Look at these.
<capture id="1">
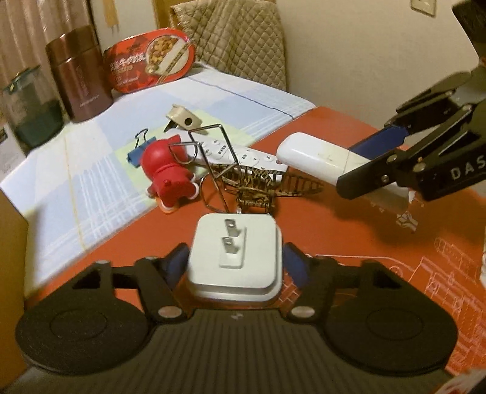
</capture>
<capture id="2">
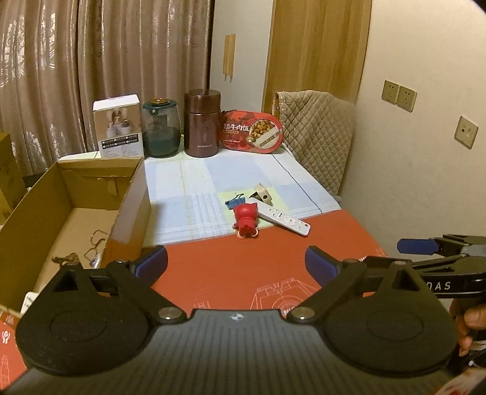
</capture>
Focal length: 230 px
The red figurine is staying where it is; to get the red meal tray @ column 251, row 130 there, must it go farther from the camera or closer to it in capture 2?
closer
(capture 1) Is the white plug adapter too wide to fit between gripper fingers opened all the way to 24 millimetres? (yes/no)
yes
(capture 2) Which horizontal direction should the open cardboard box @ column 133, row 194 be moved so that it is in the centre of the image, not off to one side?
right
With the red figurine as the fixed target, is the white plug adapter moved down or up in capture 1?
up
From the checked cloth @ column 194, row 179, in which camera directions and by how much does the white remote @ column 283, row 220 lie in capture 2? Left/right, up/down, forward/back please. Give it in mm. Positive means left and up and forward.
-207, -90, -122
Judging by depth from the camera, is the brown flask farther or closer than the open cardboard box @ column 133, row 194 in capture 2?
farther
